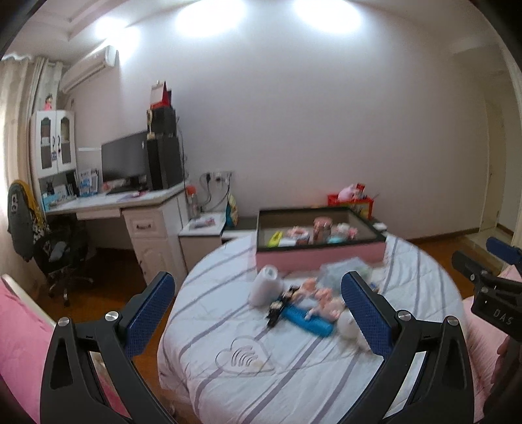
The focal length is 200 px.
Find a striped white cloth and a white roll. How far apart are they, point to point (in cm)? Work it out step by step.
Striped white cloth: at (222, 362), depth: about 19.0 cm
White roll: at (267, 287), depth: about 28.3 cm
Gap in the image plane: about 9.0 cm
Depth gap = 28.3 - 19.0 = 9.3 cm
Distance = sqrt(gap in the image plane^2 + depth gap^2) = sqrt(9.0^2 + 9.3^2) = 12.9 cm
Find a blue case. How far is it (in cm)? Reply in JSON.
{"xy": [318, 325], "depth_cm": 22.5}
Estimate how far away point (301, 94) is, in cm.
129.4
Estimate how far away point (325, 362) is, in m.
0.18
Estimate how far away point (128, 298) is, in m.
1.19
